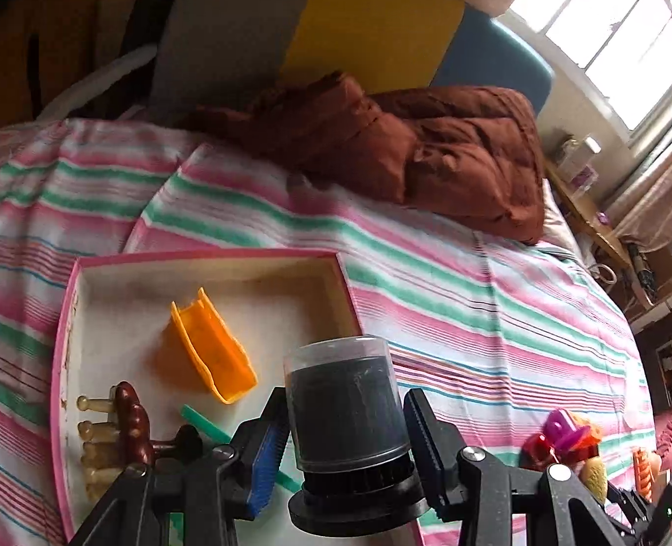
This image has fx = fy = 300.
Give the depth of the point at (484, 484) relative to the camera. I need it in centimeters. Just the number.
5.3
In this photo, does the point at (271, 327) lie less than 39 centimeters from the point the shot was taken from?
Yes.
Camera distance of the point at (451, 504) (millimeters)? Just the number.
53
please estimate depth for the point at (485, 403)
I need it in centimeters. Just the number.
22.2
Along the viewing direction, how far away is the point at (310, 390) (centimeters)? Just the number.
9.2
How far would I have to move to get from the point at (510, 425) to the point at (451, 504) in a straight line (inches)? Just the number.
8.7
